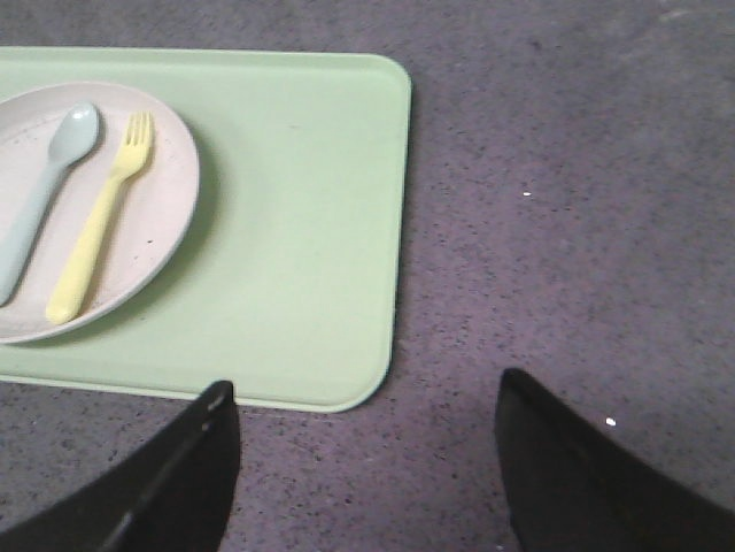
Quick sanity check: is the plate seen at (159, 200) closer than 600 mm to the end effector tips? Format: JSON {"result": true}
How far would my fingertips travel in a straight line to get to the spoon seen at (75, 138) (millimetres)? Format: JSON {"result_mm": 366}
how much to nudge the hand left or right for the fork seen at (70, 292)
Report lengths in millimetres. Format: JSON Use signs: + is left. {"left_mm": 177}
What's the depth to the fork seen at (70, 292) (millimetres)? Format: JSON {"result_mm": 335}
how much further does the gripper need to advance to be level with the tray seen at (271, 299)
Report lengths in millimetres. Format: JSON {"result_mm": 213}
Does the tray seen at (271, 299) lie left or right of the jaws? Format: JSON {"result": "left"}
